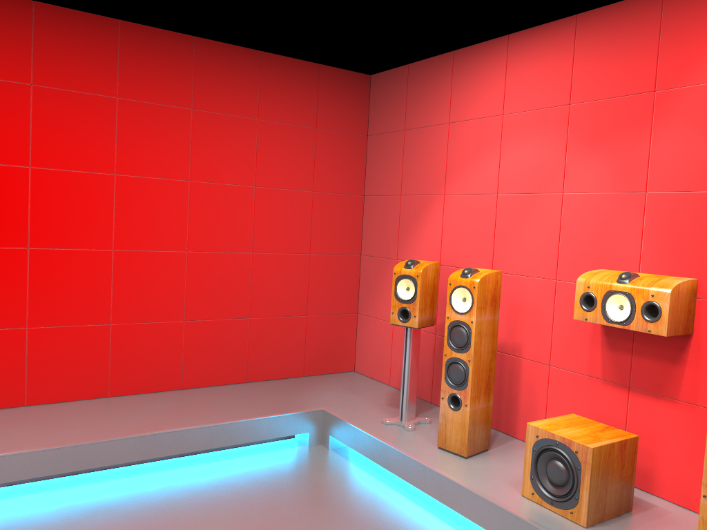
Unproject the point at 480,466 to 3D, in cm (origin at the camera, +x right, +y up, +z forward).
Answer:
(68, -108, 328)

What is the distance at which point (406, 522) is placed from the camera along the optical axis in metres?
3.14

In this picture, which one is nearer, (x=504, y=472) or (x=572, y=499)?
(x=572, y=499)

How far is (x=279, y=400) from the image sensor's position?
4283mm

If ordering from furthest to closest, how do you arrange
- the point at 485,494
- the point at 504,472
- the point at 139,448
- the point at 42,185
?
the point at 42,185 > the point at 139,448 > the point at 504,472 > the point at 485,494

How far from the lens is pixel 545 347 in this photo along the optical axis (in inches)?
141

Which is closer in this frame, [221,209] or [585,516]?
[585,516]

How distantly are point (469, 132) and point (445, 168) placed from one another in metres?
0.32

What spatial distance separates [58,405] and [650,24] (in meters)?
4.07

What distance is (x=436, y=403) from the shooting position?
4.37m

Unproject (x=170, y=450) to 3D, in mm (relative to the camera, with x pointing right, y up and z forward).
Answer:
(-1069, -1085, 3585)

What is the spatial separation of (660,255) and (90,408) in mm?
3432

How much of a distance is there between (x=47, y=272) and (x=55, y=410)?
0.87m

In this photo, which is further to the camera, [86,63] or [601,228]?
[86,63]

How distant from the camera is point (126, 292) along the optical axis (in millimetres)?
4147

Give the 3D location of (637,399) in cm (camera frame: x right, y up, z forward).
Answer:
(144, -69, 311)

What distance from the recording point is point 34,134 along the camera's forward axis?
12.3 feet

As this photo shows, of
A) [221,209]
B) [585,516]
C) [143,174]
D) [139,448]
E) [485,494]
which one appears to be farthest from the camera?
[221,209]

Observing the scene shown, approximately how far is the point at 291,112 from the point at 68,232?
1836 mm

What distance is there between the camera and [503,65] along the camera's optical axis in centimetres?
387

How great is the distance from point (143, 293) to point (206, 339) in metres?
0.58

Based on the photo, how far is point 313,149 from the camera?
4842mm

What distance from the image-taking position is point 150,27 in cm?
408
